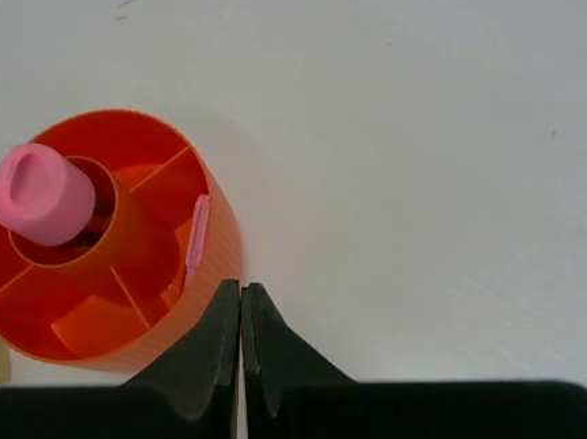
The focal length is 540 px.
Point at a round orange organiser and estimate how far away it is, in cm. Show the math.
Pixel: (102, 297)
Endpoints: (2, 338), (193, 147)
Size in pixels = √((193 − 2)² + (338 − 147)²) = 270 px
True size ≈ 14.8 cm
Depth = focal length × true size / size in pixels = 540 × 14.8 / 270 = 29.6 cm
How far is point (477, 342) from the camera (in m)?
0.316
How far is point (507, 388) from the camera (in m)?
0.034
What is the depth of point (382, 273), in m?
0.343
